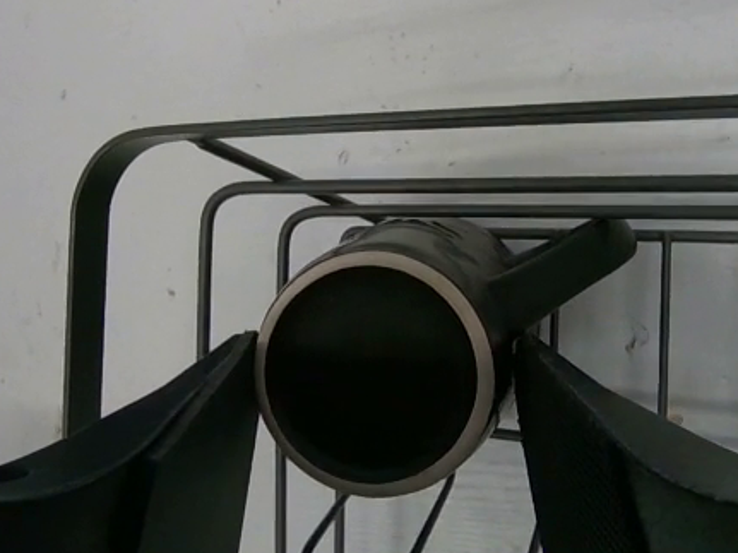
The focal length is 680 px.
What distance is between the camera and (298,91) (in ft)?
0.84

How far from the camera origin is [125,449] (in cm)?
8.5

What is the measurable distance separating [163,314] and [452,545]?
0.15 metres

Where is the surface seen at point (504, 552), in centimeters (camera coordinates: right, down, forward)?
(4.7, 9.5, 23.1)

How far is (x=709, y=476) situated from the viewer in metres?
0.07

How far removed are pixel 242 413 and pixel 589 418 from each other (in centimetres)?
6.4

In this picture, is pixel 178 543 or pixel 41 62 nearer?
pixel 178 543

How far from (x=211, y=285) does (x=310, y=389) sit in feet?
0.48

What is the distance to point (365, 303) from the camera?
0.13 m

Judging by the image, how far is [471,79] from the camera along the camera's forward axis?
0.23 m

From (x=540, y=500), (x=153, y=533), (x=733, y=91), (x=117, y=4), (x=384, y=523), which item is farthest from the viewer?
(x=117, y=4)

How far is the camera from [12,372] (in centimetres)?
33.3

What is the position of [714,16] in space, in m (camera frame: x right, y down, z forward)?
(0.103, -0.077, 0.193)

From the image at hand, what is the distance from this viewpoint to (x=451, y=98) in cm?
22.9

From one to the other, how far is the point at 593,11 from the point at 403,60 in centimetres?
6.6

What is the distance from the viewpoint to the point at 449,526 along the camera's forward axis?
0.786 ft

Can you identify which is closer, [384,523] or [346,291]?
[346,291]

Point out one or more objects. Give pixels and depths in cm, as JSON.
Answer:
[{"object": "black mug", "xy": [379, 375], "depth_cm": 13.5}]
